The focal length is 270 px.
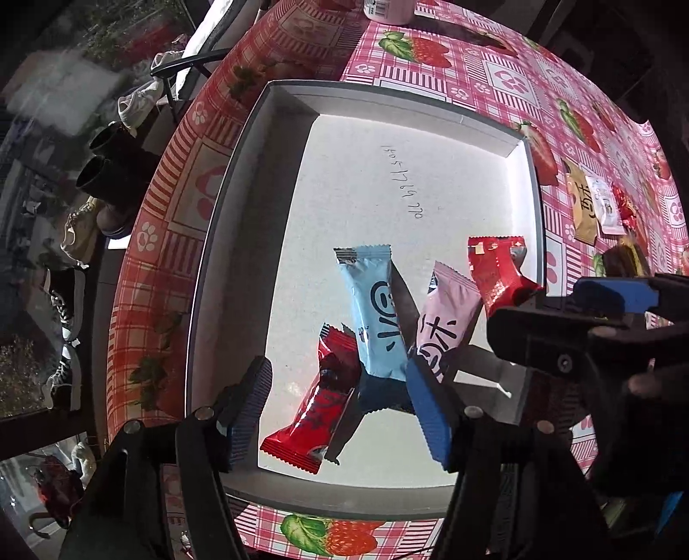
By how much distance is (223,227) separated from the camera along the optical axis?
146 millimetres

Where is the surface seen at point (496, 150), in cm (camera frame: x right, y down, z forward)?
(13.4, -12.2, 17.2)

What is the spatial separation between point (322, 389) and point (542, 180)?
0.849ft

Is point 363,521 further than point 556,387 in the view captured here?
No

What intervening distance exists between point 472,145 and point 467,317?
14.5 cm

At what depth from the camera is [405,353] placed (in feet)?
0.468

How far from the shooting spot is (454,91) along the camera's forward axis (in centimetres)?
18.8

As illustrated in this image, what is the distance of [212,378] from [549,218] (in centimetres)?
29.9

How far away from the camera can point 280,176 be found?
0.172 meters

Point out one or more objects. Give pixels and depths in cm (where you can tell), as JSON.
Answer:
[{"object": "pink packet", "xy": [448, 318], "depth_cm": 15.0}, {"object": "tan packet", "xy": [583, 206]}, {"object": "white cranberry packet", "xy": [605, 206]}, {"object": "red packet", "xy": [499, 275], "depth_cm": 14.2}, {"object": "shallow white box", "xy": [206, 280], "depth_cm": 13.7}, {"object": "light blue packet", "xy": [379, 318], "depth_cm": 14.5}]

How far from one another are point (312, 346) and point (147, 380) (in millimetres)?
115

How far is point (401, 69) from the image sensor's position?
0.623 ft

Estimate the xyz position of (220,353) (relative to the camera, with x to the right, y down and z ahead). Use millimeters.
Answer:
(-78, 40, 159)

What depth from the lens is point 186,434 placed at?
0.201ft

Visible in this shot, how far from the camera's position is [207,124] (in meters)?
0.144

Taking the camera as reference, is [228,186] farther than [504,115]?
No

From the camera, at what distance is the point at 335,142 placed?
0.573 ft
